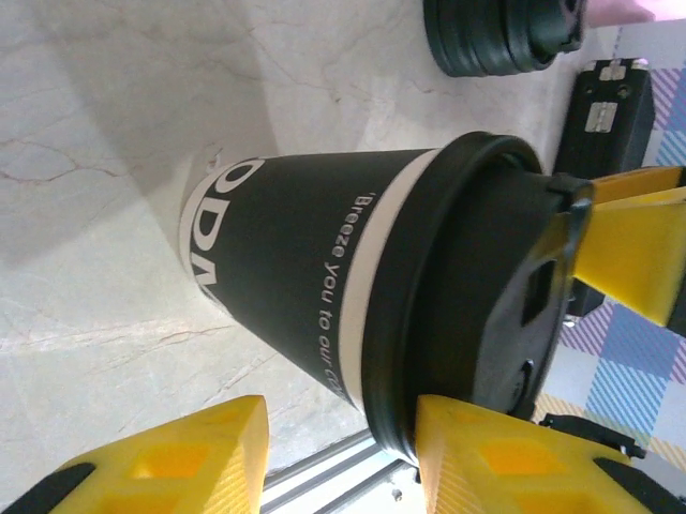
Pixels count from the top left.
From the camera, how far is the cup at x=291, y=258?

Around 10.7 centimetres

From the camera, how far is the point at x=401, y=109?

Around 24.7 centimetres

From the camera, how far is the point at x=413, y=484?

Around 39.7 centimetres

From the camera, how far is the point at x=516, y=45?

Around 22.4 centimetres

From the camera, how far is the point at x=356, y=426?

Around 29.5 centimetres

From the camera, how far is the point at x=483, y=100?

Around 32.2 centimetres

